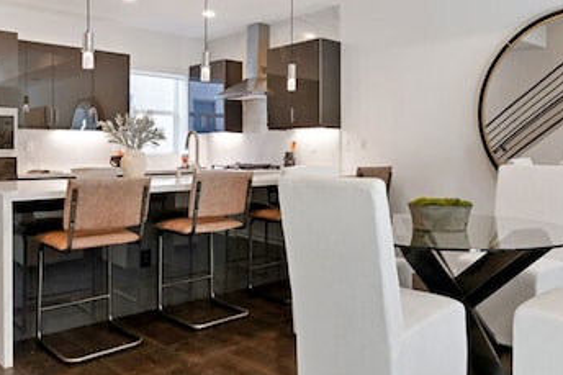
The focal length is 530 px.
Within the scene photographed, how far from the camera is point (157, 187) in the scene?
3.41 m

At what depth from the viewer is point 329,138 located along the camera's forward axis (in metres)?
5.68

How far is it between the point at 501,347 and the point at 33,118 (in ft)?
16.3

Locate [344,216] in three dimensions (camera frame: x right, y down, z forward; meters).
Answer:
(0.22, 0.10, 1.90)

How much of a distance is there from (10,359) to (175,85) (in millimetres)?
5003

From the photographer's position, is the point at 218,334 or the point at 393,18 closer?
the point at 218,334

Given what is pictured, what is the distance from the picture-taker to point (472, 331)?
250 cm

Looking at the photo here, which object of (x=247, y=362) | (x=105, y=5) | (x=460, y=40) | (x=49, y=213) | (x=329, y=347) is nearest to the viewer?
(x=329, y=347)

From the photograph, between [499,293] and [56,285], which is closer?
[499,293]

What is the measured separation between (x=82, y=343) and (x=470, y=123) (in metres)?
3.34

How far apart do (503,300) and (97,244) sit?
2284mm

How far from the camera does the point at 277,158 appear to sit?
637cm

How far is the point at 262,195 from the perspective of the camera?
175 inches

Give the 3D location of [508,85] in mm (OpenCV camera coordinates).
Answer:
(1792, -810, 4113)

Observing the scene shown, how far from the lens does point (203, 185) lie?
346cm

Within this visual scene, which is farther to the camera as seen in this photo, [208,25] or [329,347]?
[208,25]

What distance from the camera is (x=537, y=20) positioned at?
389 centimetres

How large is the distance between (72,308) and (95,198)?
1.12 metres

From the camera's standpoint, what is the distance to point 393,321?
6.28ft

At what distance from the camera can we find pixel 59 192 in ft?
9.72

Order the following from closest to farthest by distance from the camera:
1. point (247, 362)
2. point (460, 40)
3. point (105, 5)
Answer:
1. point (247, 362)
2. point (460, 40)
3. point (105, 5)

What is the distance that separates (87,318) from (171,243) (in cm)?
85

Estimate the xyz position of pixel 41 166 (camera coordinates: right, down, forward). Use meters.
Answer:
(-2.74, -0.26, 6.00)
